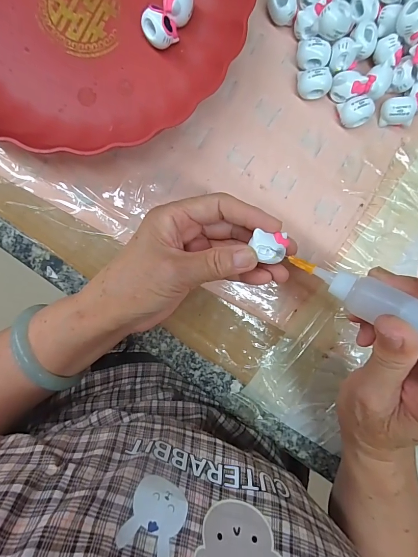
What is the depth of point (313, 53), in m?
0.241
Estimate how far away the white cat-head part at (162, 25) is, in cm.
23.6
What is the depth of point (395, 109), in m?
0.251
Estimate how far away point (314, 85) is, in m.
0.242
